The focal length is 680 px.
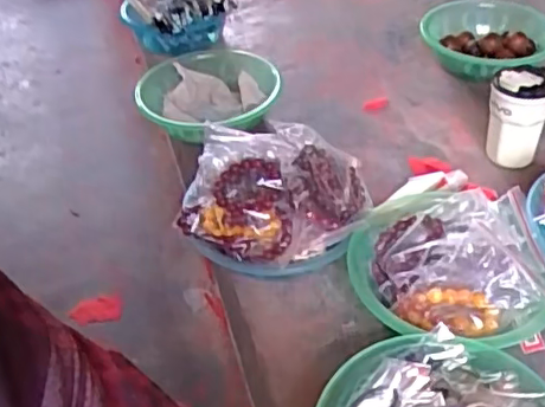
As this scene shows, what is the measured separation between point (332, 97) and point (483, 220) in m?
0.56

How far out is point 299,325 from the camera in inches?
32.85

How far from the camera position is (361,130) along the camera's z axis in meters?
1.15

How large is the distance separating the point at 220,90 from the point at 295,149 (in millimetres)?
400

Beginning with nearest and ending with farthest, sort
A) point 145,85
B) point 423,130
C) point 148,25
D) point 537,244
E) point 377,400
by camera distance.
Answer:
1. point 377,400
2. point 537,244
3. point 423,130
4. point 145,85
5. point 148,25

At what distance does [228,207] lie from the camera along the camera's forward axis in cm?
84.6

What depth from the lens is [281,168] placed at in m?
0.89

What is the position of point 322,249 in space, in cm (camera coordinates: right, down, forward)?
(6.1, 5.5, 83.1)

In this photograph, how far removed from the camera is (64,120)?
1602 millimetres

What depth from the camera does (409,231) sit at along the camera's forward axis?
2.788ft

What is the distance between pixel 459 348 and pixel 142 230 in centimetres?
76.1

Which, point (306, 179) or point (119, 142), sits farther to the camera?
point (119, 142)

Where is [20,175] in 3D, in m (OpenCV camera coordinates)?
(-0.542, -0.060, 1.467)

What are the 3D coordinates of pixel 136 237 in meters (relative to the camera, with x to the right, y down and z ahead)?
(-0.255, 0.063, 1.281)

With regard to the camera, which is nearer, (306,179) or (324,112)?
(306,179)

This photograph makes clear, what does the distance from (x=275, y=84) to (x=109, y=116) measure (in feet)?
1.95

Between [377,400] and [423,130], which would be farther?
[423,130]

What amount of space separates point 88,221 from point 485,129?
0.76 meters

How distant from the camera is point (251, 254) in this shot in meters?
0.86

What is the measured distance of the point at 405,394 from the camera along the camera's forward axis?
654 mm

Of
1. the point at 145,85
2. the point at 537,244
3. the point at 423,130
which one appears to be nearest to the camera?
the point at 537,244

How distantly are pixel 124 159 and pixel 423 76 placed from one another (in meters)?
0.67

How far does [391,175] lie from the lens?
3.376 feet
